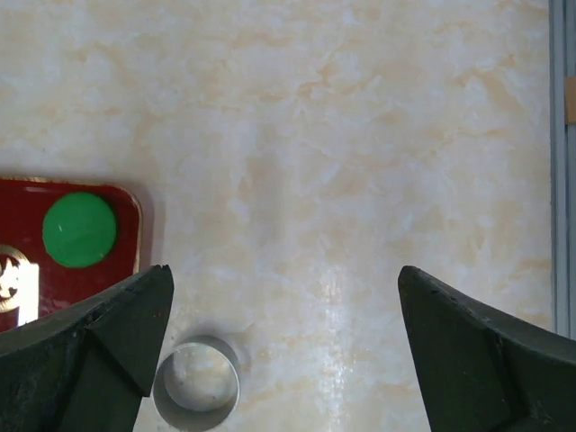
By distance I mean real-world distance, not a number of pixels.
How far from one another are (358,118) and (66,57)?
0.268 m

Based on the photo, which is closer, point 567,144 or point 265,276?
point 265,276

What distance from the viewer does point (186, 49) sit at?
0.354m

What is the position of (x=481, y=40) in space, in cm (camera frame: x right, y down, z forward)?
(18.9, -17.1, 37.5)

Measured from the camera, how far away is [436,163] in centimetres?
36.4

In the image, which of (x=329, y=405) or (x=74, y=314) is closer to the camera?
(x=74, y=314)

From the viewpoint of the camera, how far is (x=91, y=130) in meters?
0.343

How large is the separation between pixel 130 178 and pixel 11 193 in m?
0.100

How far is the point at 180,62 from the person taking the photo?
0.353 m

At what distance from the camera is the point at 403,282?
0.473 ft

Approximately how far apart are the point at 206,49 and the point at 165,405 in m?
0.313

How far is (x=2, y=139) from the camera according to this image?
0.337 m

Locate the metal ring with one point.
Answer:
[197,382]

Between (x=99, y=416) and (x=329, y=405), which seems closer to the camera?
(x=99, y=416)

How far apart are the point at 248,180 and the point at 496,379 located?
0.291 meters

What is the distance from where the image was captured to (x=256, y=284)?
1.132ft

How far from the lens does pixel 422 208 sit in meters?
0.360

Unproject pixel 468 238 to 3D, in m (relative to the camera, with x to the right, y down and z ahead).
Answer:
(0.169, 0.021, 0.361)
